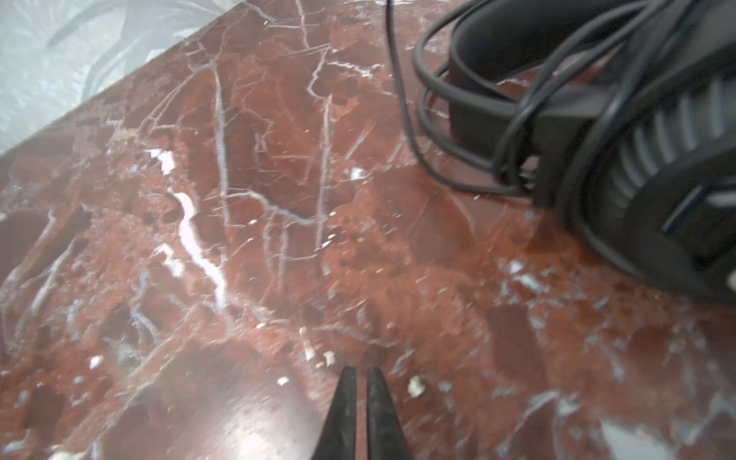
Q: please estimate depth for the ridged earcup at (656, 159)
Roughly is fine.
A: 7 cm
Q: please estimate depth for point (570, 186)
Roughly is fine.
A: 9 cm
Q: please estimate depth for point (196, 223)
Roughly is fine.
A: 19 cm
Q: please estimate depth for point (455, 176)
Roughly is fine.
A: 16 cm
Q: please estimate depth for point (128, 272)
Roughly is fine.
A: 19 cm
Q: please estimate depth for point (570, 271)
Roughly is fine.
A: 12 cm
